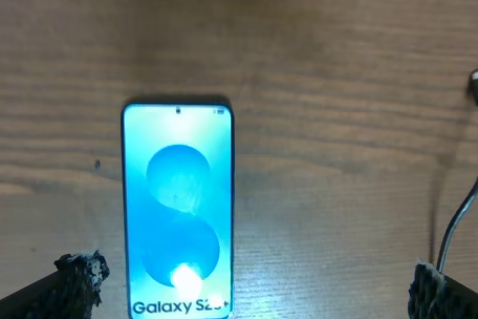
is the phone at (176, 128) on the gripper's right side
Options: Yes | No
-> No
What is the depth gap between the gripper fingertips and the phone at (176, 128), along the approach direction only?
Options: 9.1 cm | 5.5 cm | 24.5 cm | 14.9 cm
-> 14.9 cm
